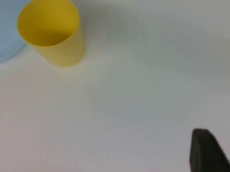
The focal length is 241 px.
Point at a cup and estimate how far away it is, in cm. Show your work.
Pixel: (50, 28)
Edges: (27, 3), (83, 52)
Apparent size = sqrt((83 - 27)**2 + (52 - 3)**2) = 74 px
Actual size ~ 10.6 cm
Distance = focal length * actual size / apparent size = 241 * 10.6 / 74 = 34.5 cm
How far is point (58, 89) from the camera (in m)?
0.384
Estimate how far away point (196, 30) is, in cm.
41.2
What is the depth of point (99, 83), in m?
0.387
